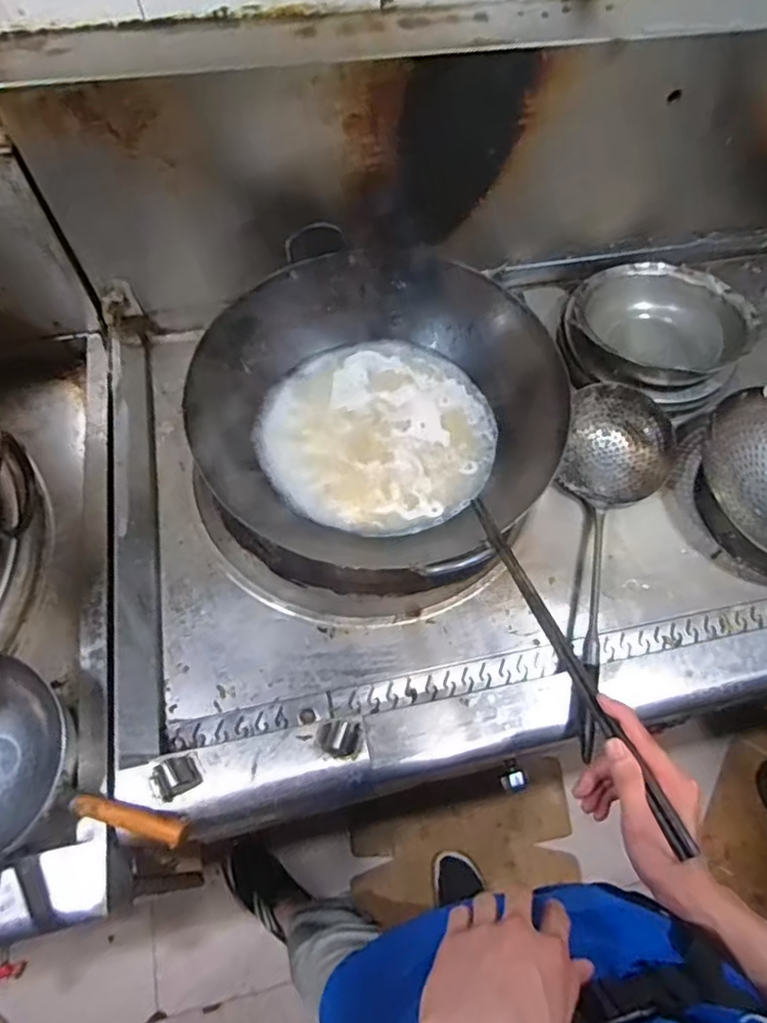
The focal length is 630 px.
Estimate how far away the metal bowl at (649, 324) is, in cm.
108.2
